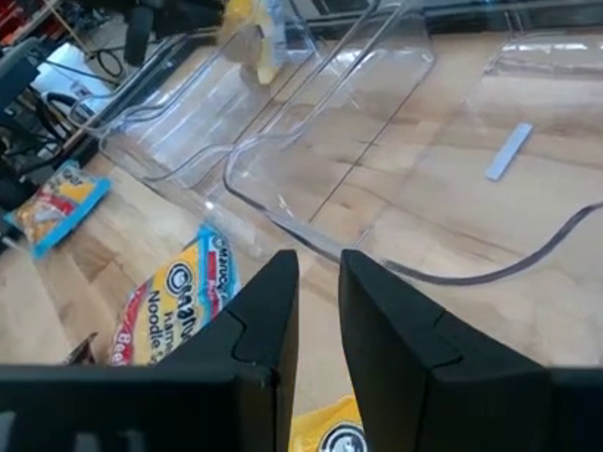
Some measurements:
**Question:** Left/right offset of the yellow packet located at (325,429) with respect to the end effector?
**Answer:** Right 1.0 centimeters

**Question:** What forward advance puts the fingertips level with the yellow packet located at (325,429)?
(a) 2.7 centimeters (b) 5.7 centimeters
**Answer:** (b)

